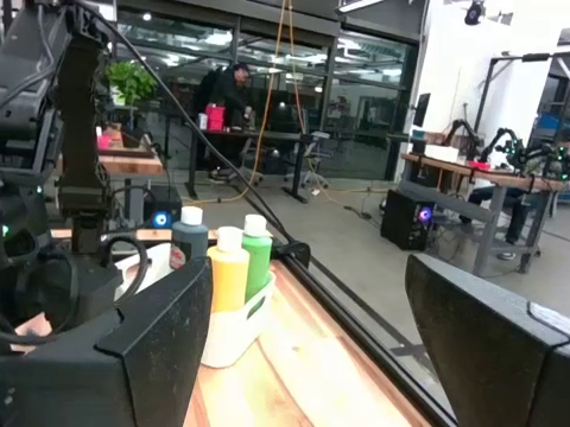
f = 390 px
Operator: Using depth, how far is pixel (551,387) from pixel (569,58)?
Robot: ~6.15 metres
Operator: Using depth, how far is pixel (252,42) from pixel (192,90)?
Robot: ~0.96 metres
Operator: Using depth, how far is pixel (284,142) from pixel (491,231)?
Robot: ~2.80 metres
Operator: Can you tell how far pixel (491,231) is from the camera?
Robot: ~3.04 metres
Operator: I need to know if pixel (284,142) is closer than 3 metres to the camera. True or false?
Robot: false
